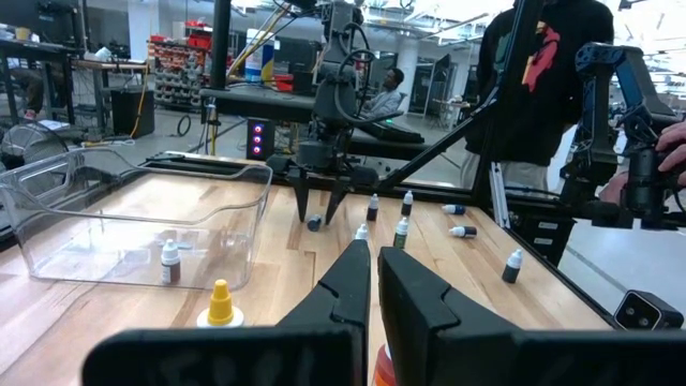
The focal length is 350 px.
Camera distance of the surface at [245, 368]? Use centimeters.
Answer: The camera is 3.5 cm from the surface at [245, 368].
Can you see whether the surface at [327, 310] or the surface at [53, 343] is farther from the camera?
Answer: The surface at [53, 343] is deeper.
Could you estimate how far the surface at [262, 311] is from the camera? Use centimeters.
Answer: 32.8 cm.
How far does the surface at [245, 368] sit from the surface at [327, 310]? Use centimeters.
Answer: The distance is about 2.9 cm.
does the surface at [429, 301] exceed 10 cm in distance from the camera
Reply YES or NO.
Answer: NO.
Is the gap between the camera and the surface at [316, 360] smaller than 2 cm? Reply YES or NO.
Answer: NO.
